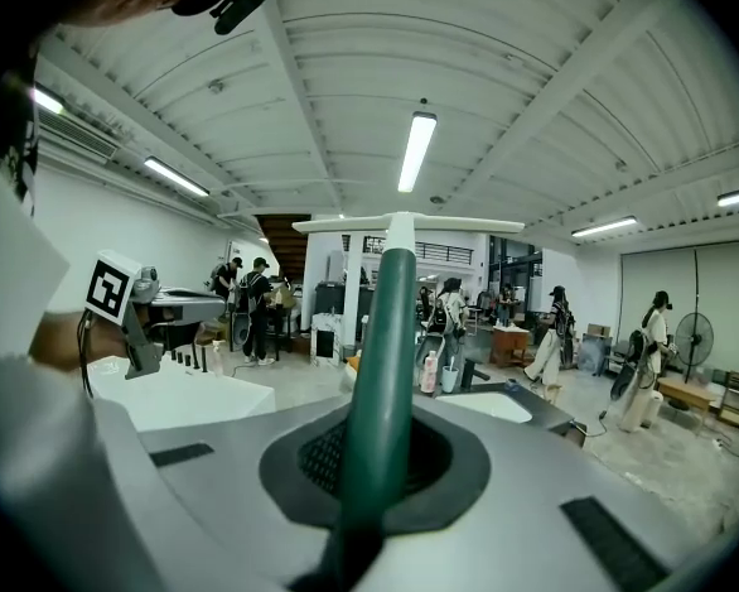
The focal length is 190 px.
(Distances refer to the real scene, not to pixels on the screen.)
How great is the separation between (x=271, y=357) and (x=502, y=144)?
4.147 metres

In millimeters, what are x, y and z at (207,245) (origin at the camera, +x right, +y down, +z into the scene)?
(-3946, -1224, 3805)

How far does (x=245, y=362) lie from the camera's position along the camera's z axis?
8.594ft

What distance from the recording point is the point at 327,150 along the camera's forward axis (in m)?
1.987

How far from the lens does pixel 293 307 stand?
3.691 m

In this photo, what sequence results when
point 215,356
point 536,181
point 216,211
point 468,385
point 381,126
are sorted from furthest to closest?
1. point 216,211
2. point 536,181
3. point 381,126
4. point 215,356
5. point 468,385

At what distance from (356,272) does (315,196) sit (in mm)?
1608

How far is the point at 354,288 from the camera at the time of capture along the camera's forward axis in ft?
10.984

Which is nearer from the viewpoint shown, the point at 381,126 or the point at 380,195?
the point at 381,126

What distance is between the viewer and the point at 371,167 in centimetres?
228.7

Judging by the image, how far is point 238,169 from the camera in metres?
2.294

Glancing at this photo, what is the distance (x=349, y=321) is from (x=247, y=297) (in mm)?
1700

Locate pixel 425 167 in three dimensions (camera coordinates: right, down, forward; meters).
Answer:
(0.708, -1.667, 2.127)

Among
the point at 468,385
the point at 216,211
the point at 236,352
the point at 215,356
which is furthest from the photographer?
the point at 216,211

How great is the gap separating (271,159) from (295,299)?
2.633 meters

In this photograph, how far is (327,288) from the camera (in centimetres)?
356.4

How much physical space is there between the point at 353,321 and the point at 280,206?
2723 millimetres

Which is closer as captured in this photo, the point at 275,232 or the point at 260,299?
the point at 260,299

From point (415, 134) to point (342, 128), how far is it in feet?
2.794

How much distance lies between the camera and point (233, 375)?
219.0 cm

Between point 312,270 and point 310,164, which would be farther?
point 312,270

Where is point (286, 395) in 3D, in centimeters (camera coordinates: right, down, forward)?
(-96.9, 115.2, 198.3)

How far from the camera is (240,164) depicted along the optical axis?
2179 millimetres
